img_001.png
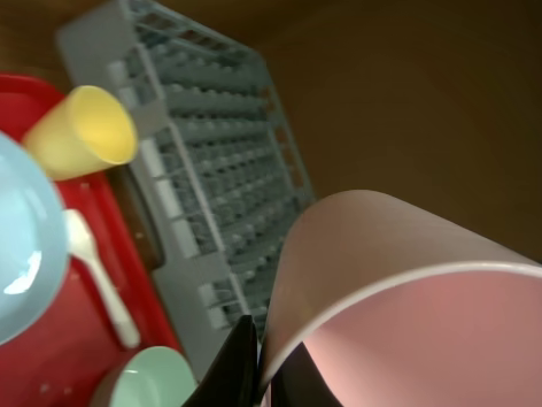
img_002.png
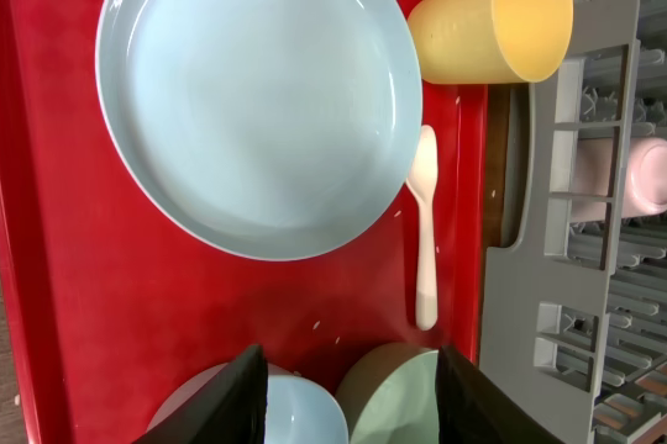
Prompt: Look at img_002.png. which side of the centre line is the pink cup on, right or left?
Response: right

